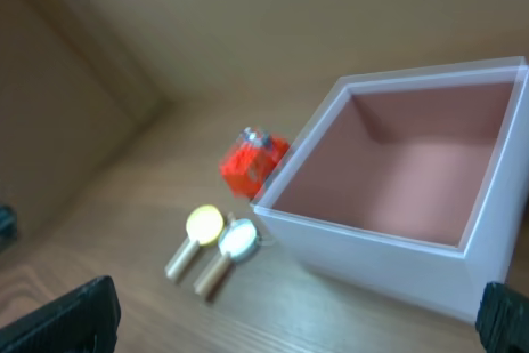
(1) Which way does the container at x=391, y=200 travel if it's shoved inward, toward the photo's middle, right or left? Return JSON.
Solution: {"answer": "left"}
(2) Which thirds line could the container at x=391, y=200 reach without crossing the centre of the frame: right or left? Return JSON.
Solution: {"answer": "right"}
